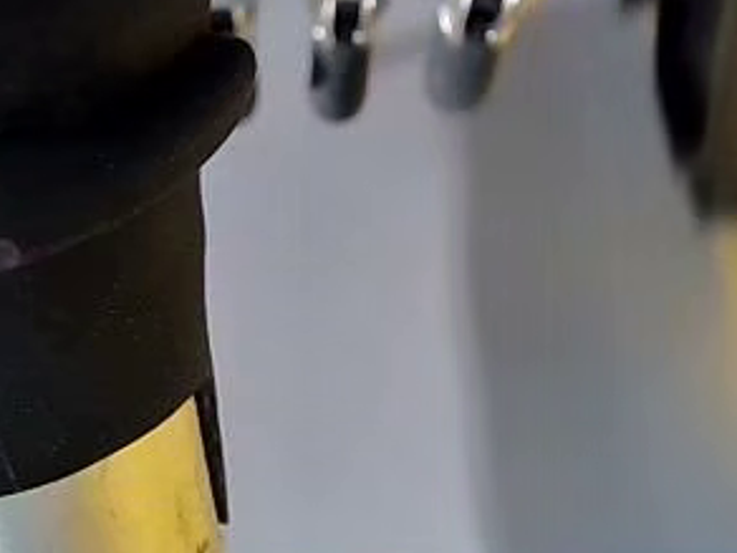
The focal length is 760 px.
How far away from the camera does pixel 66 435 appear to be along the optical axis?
0.236ft

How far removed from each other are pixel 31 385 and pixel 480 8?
140mm

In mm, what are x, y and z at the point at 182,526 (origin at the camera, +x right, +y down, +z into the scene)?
(-21, 29, 88)

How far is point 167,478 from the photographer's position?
8.3 centimetres

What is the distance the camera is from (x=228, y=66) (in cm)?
6.7

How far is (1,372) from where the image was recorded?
6.4 cm

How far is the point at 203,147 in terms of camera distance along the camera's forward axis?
6.5 cm

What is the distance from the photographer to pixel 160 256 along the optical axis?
2.68 inches

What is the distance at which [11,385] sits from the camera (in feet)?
0.21

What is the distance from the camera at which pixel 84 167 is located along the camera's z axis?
56mm

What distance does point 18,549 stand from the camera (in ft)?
0.26

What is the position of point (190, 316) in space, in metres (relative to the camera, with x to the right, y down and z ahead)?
(-0.018, 0.004, 0.078)

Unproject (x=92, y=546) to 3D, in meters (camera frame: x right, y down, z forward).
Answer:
(-0.030, 0.029, 0.081)
